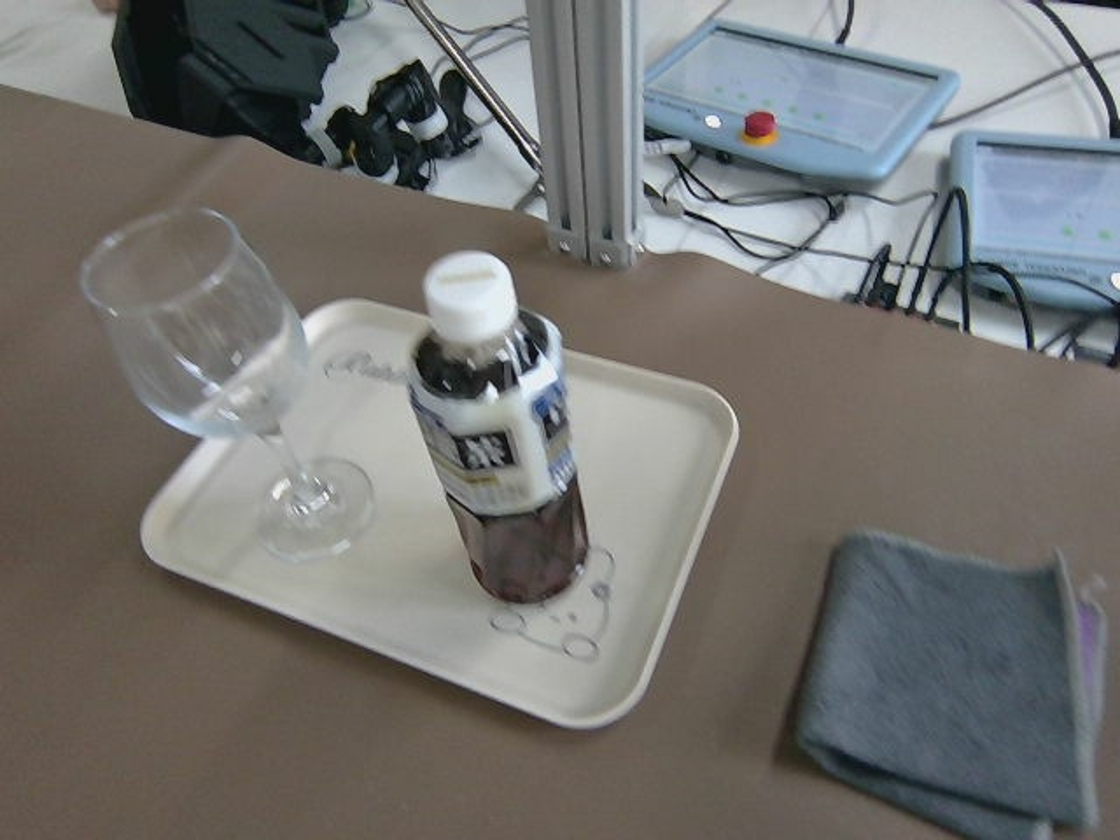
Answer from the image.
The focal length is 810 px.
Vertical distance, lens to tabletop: 40 cm.
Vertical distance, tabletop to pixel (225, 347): 16 cm.
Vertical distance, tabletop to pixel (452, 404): 15 cm.
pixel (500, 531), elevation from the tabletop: 7 cm.
